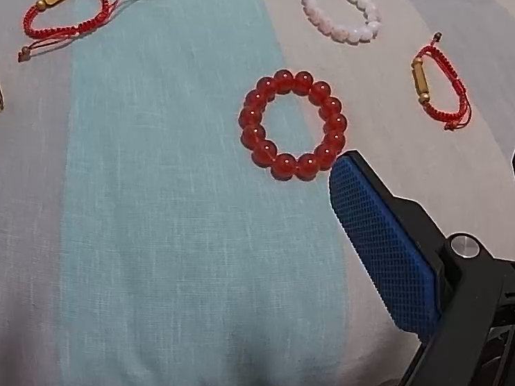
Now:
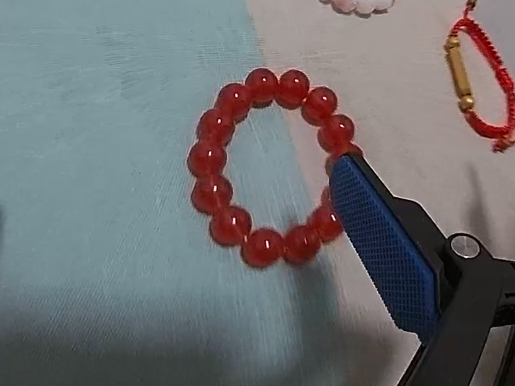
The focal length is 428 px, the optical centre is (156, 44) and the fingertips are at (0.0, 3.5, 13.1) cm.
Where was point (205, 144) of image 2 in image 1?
[248, 108]
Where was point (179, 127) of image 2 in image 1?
[233, 104]
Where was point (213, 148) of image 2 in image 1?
[254, 110]
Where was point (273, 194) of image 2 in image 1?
[290, 141]
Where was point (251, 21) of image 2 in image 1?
[279, 46]
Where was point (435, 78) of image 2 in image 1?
[403, 83]
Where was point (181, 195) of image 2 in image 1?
[235, 138]
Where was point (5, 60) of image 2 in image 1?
[124, 60]
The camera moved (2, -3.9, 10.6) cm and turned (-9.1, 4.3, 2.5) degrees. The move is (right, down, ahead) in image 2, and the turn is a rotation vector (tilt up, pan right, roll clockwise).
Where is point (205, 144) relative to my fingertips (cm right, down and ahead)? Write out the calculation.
Match in image 1: (248, 108)
Lens distortion: small
With the camera's turn undone = (248, 108) rotated by (9.1, -4.3, -2.5) degrees = (215, 36)
Shift in y = 36 − 144 = -108 px
Pixels from centre = 36 − 44 = -8 px
Depth = (focal length × move down − pixels from centre × move ahead) / shift = (428 × (-3.9) − (-8) × 10.6) / (-108) = (-1669.2 − (-84.8)) / (-108) = -1584.4 / (-108) = 14.7 cm
Right of the camera = (x − centre x) × depth / focal length = (205 − 156) × 14.7 / 428 = 1.7 cm
Down from the camera = (y − centre y) × depth / focal length = (144 − 44) × 14.7 / 428 = 3.4 cm
Offset = (right, down, depth) − fingertips = (1.7, 3.4, 14.7) − (0.0, 3.5, 13.1) = (1.7, -0.1, 1.6) cm
Between the fingers? no
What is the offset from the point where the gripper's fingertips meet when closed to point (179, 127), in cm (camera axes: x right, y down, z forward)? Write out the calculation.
Match in image 1: (233, 104)
Lens distortion: small
With the camera's turn undone = (233, 104) rotated by (9.1, -4.3, -2.5) degrees = (201, 33)
Shift in y = 33 − 127 = -94 px
Pixels from centre = 33 − 44 = -11 px
Depth = (focal length × move down − pixels from centre × move ahead) / shift = (428 × (-3.9) − (-11) × 10.6) / (-94) = (-1669.2 − (-116.6)) / (-94) = -1552.6 / (-94) = 16.5 cm
Right of the camera = (x − centre x) × depth / focal length = (179 − 156) × 16.5 / 428 = 0.9 cm
Down from the camera = (y − centre y) × depth / focal length = (127 − 44) × 16.5 / 428 = 3.2 cm
Offset = (right, down, depth) − fingertips = (0.9, 3.2, 16.5) − (0.0, 3.5, 13.1) = (0.9, -0.3, 3.4) cm
Between the fingers? no
